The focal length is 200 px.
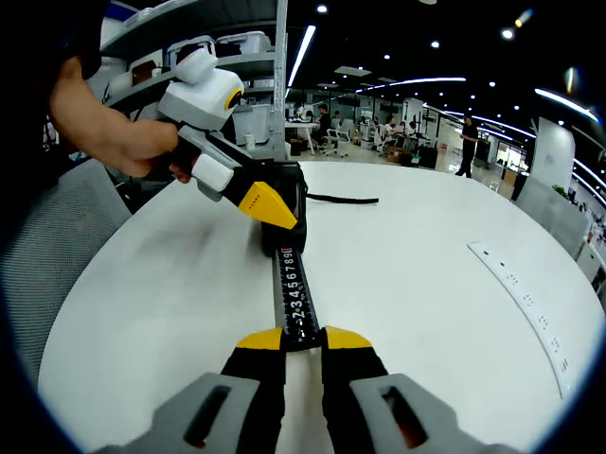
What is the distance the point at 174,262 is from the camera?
0.619 feet

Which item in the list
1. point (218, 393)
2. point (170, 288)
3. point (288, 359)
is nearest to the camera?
point (218, 393)

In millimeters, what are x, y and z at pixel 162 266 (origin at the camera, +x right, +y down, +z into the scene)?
(-163, 36, 182)

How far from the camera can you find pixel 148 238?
0.224 meters

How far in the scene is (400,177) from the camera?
0.486 m

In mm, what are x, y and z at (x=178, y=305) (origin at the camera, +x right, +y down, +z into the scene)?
(-113, 63, 143)

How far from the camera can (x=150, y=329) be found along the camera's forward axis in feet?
0.380

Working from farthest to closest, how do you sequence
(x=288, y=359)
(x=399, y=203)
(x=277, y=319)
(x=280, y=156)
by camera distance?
(x=280, y=156) > (x=399, y=203) > (x=277, y=319) > (x=288, y=359)

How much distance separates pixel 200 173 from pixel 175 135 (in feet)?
0.147

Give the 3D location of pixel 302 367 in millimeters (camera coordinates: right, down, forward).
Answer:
(-3, 88, 111)

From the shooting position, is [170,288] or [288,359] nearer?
[288,359]

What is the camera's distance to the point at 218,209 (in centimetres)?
29.7

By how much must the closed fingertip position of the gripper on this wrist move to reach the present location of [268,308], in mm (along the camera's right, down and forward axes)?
(-35, -2, 25)

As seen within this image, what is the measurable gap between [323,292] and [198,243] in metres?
0.161

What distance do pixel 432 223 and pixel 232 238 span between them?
0.297 m

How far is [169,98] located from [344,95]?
6525 mm

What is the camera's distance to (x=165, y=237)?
22.8 centimetres

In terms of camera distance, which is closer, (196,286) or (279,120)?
(196,286)

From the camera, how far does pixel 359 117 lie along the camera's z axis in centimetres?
512.1

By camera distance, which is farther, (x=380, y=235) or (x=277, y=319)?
(x=380, y=235)

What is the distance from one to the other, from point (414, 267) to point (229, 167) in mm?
206

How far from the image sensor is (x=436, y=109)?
164.85 inches

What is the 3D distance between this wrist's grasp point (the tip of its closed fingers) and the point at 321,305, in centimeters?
3.1

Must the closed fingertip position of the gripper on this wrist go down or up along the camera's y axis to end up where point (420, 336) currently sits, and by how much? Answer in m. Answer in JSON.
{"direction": "down", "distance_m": 0.019}

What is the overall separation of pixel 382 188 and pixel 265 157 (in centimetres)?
79.8

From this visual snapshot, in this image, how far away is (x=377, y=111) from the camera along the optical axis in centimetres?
495.5

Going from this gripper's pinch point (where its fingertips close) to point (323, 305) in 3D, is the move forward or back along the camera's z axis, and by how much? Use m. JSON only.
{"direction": "forward", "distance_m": 0.030}
